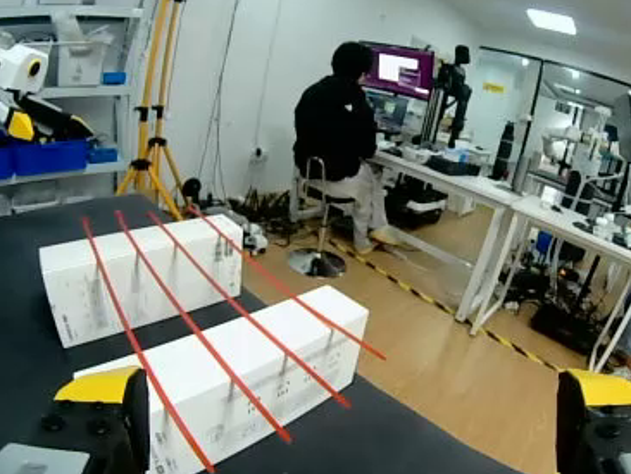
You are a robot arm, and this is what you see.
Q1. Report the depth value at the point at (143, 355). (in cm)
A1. Approx. 26 cm.

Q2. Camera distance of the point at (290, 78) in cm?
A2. Approx. 293 cm.

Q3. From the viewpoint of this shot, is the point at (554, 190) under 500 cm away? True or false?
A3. True.

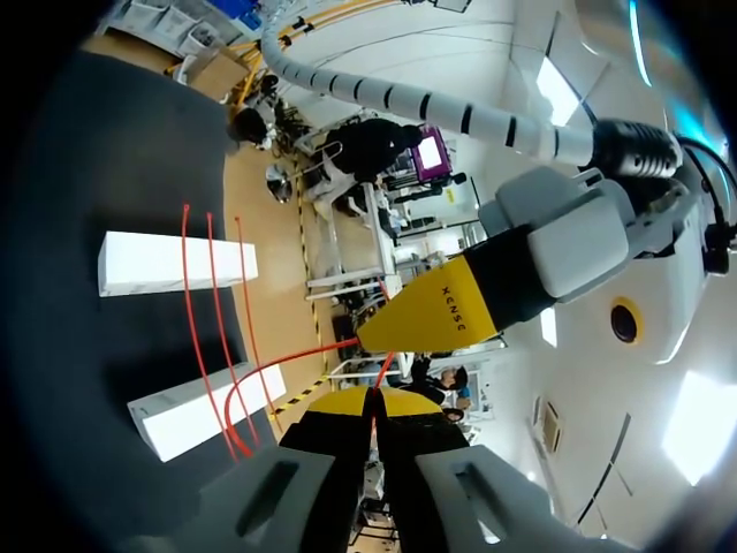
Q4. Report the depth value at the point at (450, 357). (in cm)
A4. Approx. 482 cm.

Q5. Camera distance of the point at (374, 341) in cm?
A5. Approx. 9 cm.

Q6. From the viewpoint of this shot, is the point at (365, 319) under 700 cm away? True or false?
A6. True.

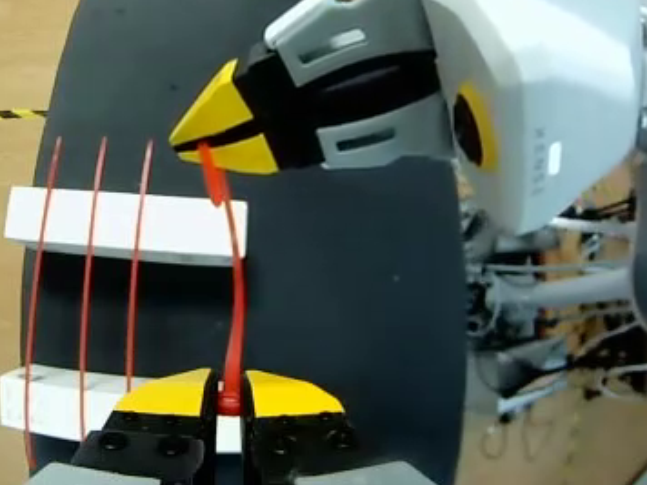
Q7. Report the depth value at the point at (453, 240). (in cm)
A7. Approx. 64 cm.

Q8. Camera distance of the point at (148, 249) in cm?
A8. Approx. 37 cm.

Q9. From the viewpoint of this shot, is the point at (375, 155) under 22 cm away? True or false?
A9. True.

